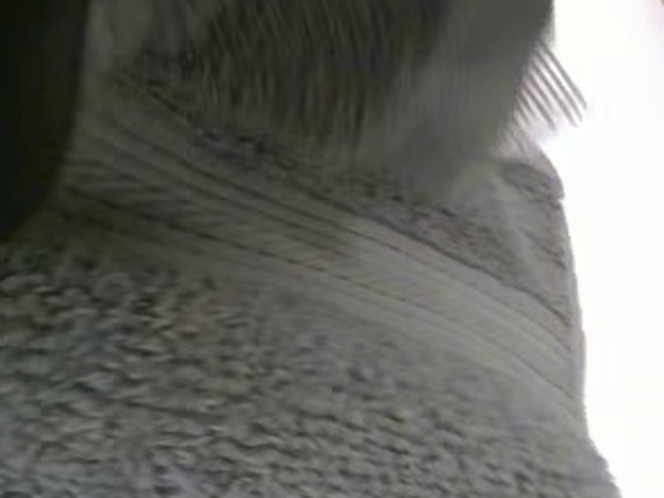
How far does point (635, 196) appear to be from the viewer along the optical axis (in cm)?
44.8

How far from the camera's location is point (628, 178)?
44.9cm

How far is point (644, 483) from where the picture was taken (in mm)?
321

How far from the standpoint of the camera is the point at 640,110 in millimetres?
530

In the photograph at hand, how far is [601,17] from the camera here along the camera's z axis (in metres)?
0.542
